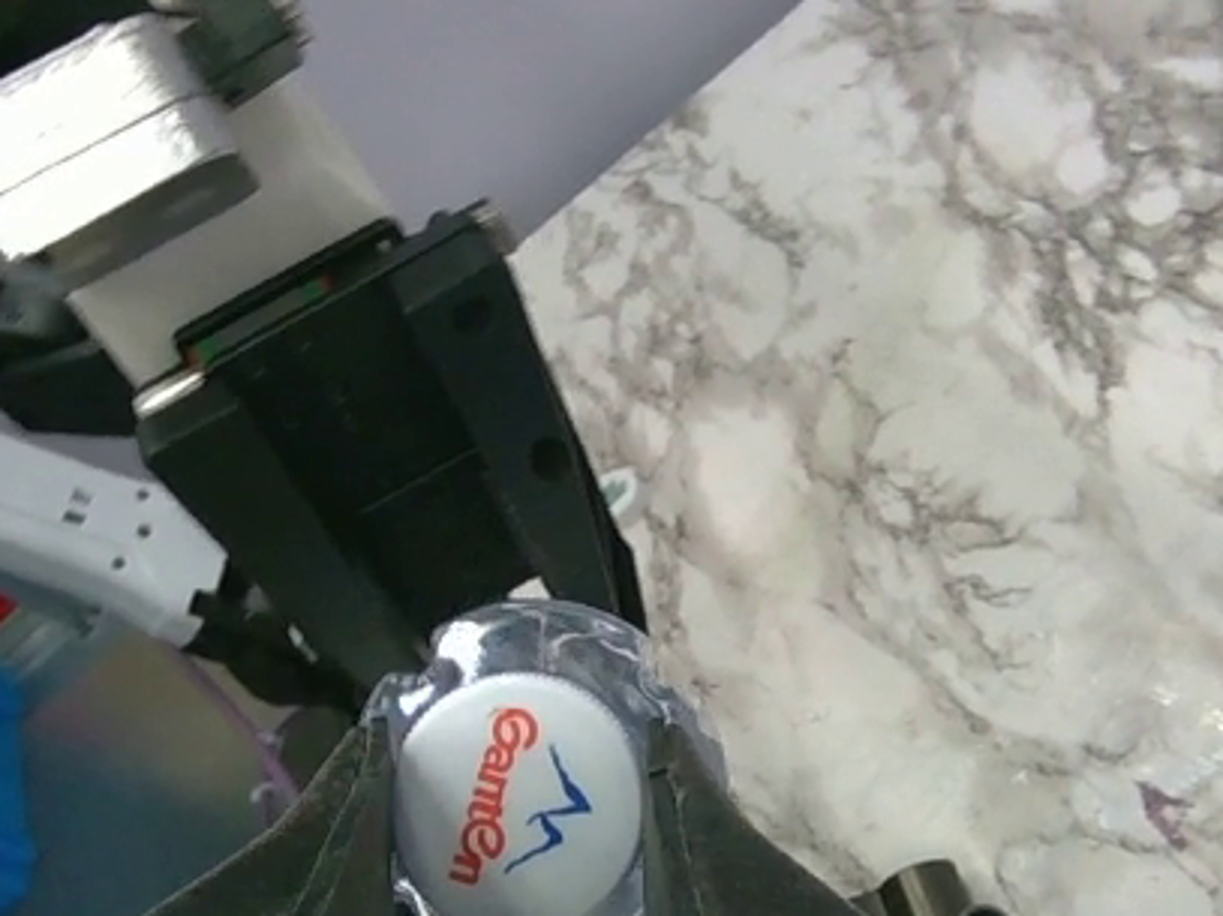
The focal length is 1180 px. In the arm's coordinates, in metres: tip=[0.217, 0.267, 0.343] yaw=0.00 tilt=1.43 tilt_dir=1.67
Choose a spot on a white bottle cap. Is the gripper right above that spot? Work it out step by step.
White bottle cap: at (524, 815)
Where the gripper would land: (536, 751)
Offset right in the image ≈ 0.007 m
Offset up in the image ≈ -0.013 m
Image right, in the arm's axes = (cos(yaw), sin(yaw)) = (cos(0.00), sin(0.00)) = (1.000, 0.000)
Image up, in the arm's axes = (-sin(yaw), cos(yaw)) = (0.000, 1.000)
Move = offset right × image right + offset up × image up = 0.007 × (1.000, 0.000) + (-0.013) × (0.000, 1.000) = (0.007, -0.013) m
Goal = tip + move = (0.217, 0.267) + (0.007, -0.013) = (0.224, 0.254) m
Length of the move = √(0.007² + (-0.013)²) = 0.015 m
Lined up (within 0.02 m)? 0.015 < 0.02, so yes
